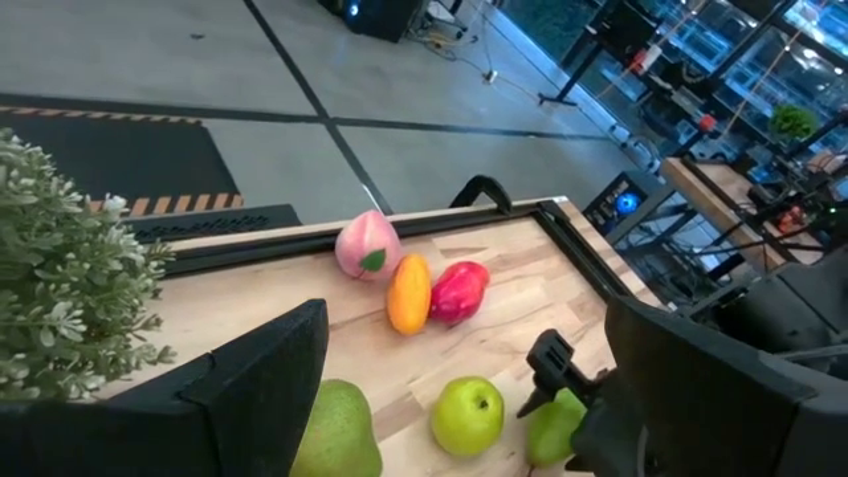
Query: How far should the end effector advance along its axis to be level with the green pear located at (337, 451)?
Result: approximately 6.1 inches
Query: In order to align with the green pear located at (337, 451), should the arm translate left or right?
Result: left
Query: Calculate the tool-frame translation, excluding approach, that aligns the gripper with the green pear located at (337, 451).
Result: left by 3.2 inches / down by 8.0 inches
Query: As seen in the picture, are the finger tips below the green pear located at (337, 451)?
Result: no
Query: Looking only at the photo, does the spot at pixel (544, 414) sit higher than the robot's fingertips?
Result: no
